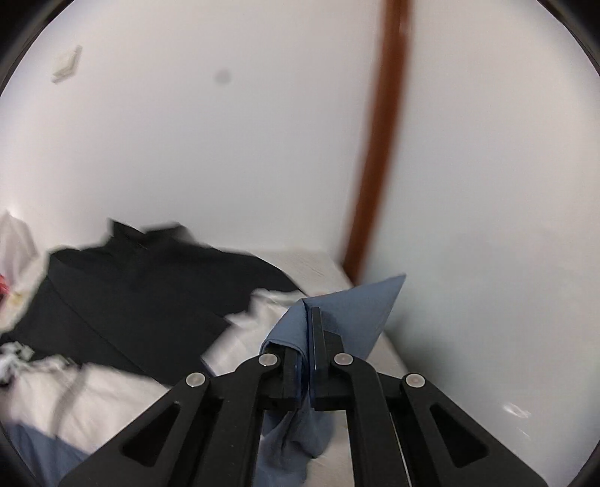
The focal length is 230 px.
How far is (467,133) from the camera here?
25.8 centimetres

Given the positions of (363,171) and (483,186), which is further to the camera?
(363,171)

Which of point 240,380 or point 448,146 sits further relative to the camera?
point 448,146

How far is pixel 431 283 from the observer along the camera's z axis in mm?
373

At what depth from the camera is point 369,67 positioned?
0.362m

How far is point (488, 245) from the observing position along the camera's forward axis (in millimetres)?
253

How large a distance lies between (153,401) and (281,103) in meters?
0.532

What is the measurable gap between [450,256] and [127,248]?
2.079 feet

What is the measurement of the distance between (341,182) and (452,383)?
19.28 inches

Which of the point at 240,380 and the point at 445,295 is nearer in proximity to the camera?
the point at 240,380

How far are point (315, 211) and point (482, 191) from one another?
0.383m

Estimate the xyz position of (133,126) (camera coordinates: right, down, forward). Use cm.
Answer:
(-35.7, -26.9, 33.2)

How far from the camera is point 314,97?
39.8cm

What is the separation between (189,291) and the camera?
353 mm

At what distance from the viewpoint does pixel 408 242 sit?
437 millimetres

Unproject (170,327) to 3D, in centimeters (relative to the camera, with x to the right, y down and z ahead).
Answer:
(-19.2, 10.6, 28.2)

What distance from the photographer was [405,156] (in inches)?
16.58
